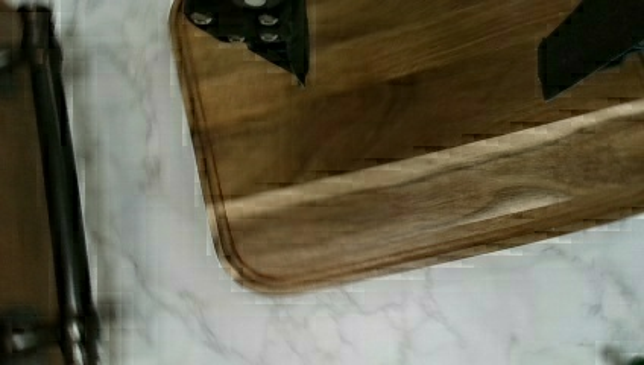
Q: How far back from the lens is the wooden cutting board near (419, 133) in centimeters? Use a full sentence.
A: The camera is separated from the wooden cutting board near (419, 133) by 40.4 cm.
